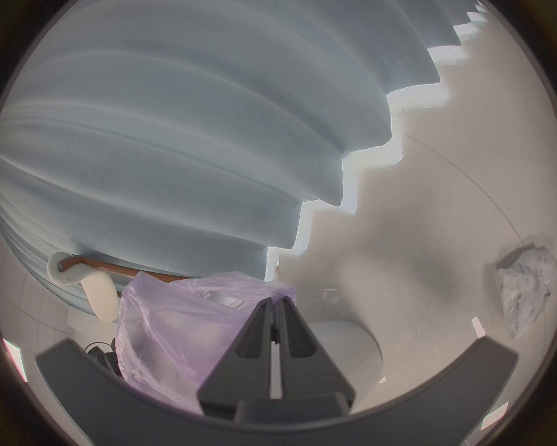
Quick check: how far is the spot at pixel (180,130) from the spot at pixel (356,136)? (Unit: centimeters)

It's about 30.0 centimeters.

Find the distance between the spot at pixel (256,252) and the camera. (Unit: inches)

20.8 inches, roughly.

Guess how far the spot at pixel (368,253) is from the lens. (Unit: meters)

I'd say 0.269 meters.

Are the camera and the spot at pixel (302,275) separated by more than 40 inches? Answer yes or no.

no

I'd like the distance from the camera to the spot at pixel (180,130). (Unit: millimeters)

Depth: 155 millimeters.

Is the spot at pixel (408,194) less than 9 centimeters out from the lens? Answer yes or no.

no

